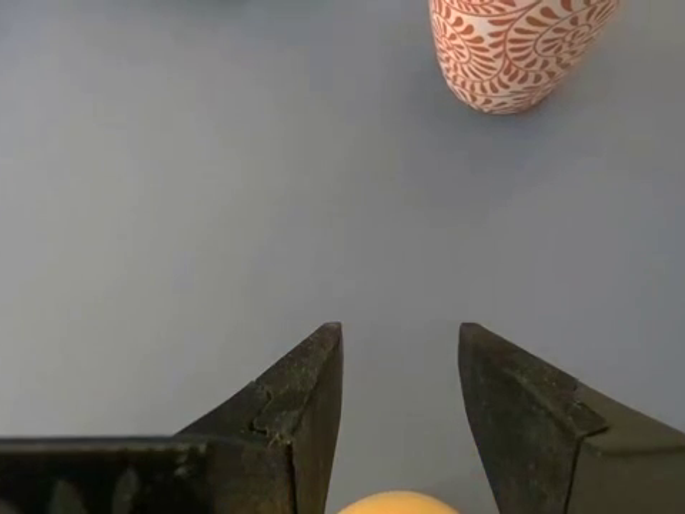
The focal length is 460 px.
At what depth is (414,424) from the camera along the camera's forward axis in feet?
0.740

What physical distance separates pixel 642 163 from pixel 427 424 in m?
0.174

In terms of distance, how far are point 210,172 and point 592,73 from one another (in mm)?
222

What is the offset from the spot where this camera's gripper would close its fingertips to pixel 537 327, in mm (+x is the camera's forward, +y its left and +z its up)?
(117, -83, -15)

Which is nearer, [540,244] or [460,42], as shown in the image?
[460,42]

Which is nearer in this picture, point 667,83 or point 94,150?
point 667,83

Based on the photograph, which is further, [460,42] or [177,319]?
[177,319]

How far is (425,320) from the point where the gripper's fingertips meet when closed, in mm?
130

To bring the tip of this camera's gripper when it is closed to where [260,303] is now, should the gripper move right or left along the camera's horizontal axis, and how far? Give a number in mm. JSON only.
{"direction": "left", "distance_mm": 58}

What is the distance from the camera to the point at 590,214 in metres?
0.232

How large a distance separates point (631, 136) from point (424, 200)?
0.114 meters

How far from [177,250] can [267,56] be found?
129mm

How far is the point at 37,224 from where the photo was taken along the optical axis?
0.284m

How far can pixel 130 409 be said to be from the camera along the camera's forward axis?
0.823 ft

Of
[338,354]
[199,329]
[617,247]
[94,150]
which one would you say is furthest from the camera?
[94,150]

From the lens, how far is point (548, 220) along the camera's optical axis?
0.772 feet

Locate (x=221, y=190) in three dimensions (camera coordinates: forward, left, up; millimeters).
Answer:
(269, 69, 38)

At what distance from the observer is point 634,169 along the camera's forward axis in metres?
0.233

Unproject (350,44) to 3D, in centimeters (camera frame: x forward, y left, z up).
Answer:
(27.5, -0.5, 12.6)

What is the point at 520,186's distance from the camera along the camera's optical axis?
0.792 ft

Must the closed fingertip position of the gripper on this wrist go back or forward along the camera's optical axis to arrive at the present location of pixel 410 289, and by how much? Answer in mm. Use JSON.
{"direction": "forward", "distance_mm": 131}

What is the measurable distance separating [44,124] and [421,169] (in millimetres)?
240

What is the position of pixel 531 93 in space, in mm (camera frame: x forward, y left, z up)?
(223, -93, 80)

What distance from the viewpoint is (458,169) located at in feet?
0.816

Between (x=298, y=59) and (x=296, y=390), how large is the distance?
25.0 centimetres

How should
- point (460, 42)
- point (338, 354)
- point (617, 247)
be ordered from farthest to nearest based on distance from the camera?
1. point (617, 247)
2. point (460, 42)
3. point (338, 354)

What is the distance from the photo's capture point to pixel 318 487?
0.080 metres
